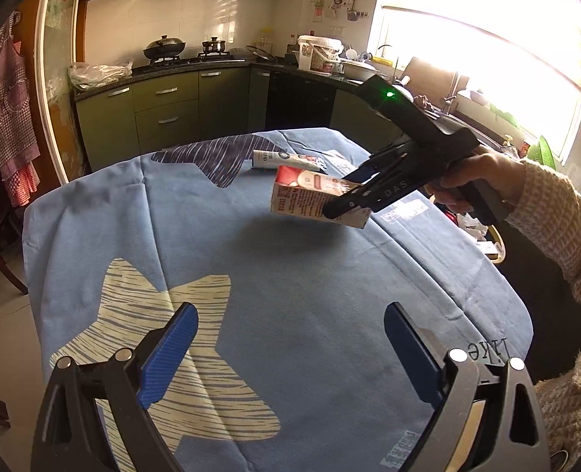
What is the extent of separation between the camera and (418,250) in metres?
0.28

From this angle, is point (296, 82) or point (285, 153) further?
point (296, 82)

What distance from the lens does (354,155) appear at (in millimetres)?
450

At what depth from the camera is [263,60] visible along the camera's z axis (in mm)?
1521

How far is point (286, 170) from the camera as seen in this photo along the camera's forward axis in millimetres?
267

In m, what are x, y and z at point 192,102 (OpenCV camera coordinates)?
(-0.678, -0.931, 1.390)

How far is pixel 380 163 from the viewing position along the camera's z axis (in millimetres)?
266

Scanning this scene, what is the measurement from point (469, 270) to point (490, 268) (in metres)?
0.06

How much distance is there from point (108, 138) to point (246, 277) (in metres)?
1.65

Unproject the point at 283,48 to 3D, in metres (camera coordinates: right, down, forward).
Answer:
(-0.061, -1.649, 1.638)

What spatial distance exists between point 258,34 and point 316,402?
255.1 cm

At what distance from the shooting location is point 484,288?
247 mm

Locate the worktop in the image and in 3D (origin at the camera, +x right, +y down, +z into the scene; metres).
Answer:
[293,281], at (0.003, 0.044, 0.229)

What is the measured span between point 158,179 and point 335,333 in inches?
12.40

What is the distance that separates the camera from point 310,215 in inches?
10.61

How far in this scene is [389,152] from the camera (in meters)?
0.25

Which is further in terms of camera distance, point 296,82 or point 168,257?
point 296,82

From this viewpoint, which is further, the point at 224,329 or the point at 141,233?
the point at 141,233
